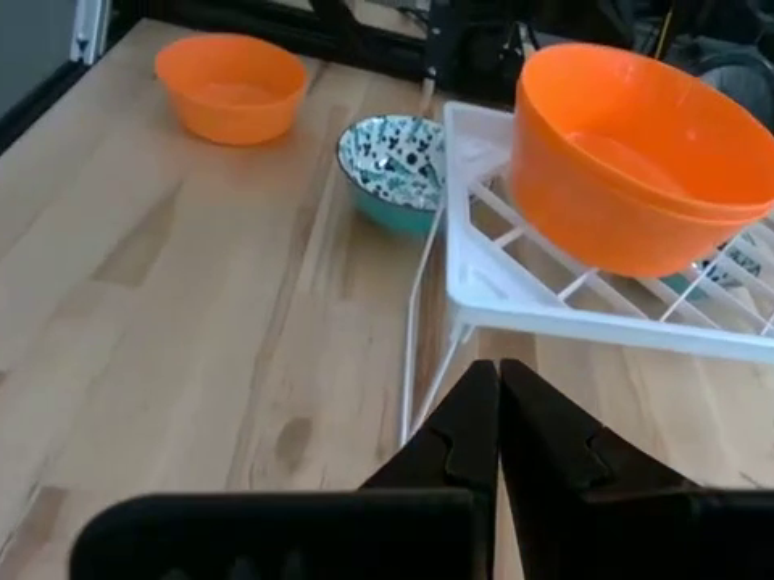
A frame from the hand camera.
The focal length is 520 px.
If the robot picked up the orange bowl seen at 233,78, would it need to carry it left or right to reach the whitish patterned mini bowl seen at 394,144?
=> Right.
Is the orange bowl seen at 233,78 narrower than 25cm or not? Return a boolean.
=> True
